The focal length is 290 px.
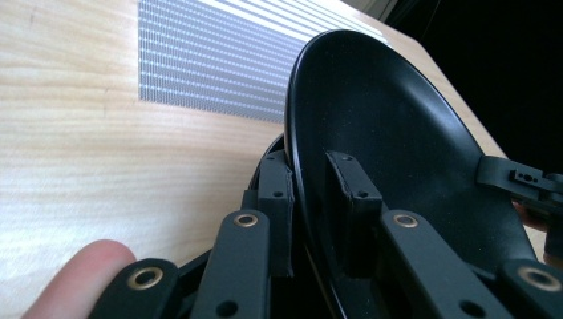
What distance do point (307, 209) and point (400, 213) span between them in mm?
28

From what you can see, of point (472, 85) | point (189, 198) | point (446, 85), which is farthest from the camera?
point (472, 85)

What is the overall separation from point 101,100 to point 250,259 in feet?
0.544

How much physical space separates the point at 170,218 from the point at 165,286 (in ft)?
0.360

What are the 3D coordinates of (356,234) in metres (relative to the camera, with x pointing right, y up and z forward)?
(0.020, -0.020, 0.077)

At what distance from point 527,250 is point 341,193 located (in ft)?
0.622

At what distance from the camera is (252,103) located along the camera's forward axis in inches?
9.72

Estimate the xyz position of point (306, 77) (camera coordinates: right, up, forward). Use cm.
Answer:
(1.3, 4.4, 15.5)

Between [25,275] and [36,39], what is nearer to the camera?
[25,275]

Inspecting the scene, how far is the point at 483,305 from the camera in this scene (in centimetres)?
4.6

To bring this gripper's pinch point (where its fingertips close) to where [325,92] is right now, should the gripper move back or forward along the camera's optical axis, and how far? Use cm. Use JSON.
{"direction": "forward", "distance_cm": 6.1}

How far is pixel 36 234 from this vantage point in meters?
0.123

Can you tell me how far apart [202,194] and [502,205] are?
21.0cm

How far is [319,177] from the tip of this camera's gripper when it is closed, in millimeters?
6

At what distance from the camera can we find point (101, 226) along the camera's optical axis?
138 millimetres

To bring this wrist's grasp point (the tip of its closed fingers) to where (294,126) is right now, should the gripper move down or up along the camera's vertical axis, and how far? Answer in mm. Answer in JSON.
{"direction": "up", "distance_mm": 19}

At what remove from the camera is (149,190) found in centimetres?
15.9

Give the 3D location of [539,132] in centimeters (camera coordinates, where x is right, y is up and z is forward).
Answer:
(96.0, 10.2, 106.4)

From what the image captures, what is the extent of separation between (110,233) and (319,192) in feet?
0.340

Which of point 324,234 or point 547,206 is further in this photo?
point 547,206

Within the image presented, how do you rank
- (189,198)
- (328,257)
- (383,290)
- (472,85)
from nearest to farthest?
(383,290) < (328,257) < (189,198) < (472,85)

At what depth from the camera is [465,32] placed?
126.5 centimetres

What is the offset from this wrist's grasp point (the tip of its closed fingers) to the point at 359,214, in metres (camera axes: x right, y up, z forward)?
(0.011, -0.007, -0.038)

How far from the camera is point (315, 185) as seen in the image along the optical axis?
0.104 m

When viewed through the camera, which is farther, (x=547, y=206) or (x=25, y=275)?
(x=547, y=206)

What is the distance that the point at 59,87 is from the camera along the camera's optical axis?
165mm

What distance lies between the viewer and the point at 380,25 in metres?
0.611
